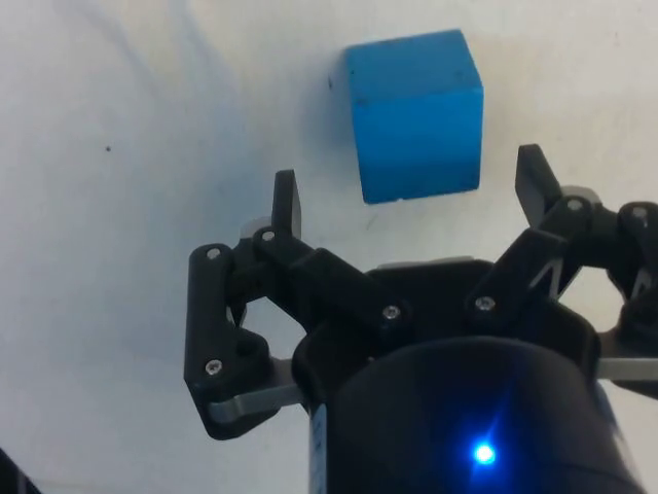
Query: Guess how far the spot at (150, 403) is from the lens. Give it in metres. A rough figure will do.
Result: 0.45
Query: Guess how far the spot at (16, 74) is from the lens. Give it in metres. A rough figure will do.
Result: 0.28
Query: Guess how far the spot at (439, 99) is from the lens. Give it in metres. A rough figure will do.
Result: 0.23
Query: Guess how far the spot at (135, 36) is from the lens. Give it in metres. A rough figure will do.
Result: 0.27
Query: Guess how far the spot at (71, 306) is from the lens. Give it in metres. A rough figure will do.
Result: 0.38
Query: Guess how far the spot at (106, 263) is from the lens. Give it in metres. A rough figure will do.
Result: 0.36
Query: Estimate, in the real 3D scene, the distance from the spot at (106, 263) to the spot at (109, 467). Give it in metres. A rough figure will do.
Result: 0.23
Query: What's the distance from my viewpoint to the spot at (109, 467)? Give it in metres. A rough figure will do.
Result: 0.51
